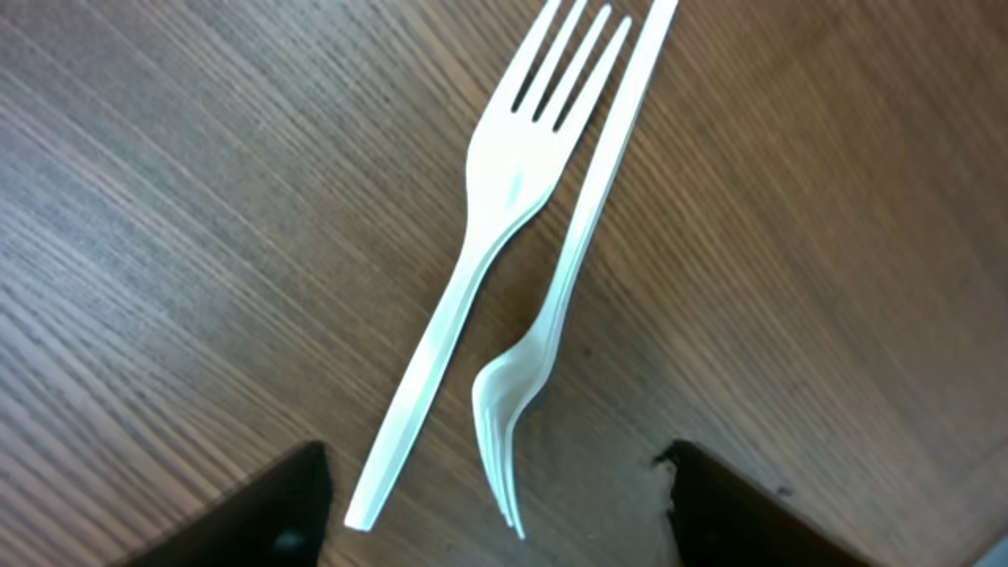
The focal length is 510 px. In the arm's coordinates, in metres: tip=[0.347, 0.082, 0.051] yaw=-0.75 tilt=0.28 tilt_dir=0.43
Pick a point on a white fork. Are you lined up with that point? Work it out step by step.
White fork: pixel (520, 147)
Going straight down, the gripper lands at: (479, 353)
Error right in the image ≈ 0.011 m
Error up in the image ≈ 0.061 m
Image right, in the arm's axes = (cos(yaw), sin(yaw)) = (cos(-0.75), sin(-0.75)) = (0.732, -0.682)
Image up, in the arm's axes = (-sin(yaw), cos(yaw)) = (0.682, 0.732)
Move = error right × image right + error up × image up = 0.011 × (0.732, -0.682) + 0.061 × (0.682, 0.732) = (0.050, 0.037) m
New position = tip + move = (0.347, 0.082) + (0.050, 0.037) = (0.397, 0.119) m
Distance to move = √(0.050² + 0.037²) = 0.062 m
Lined up (within 0.02 m)? 0.062 ≥ 0.02, so no
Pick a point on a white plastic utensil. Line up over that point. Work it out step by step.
White plastic utensil: pixel (512, 378)
Going straight down, the gripper lands at: (479, 353)
Error right in the image ≈ 0.010 m
Error up in the image ≈ -0.007 m
Image right, in the arm's axes = (cos(yaw), sin(yaw)) = (cos(-0.75), sin(-0.75)) = (0.732, -0.682)
Image up, in the arm's axes = (-sin(yaw), cos(yaw)) = (0.682, 0.732)
Move = error right × image right + error up × image up = 0.010 × (0.732, -0.682) + (-0.007) × (0.682, 0.732) = (0.003, -0.012) m
New position = tip + move = (0.347, 0.082) + (0.003, -0.012) = (0.350, 0.070) m
Distance to move = √(0.003² + (-0.012)²) = 0.012 m
Already lined up (within 0.02 m)? 0.012 < 0.02, so yes
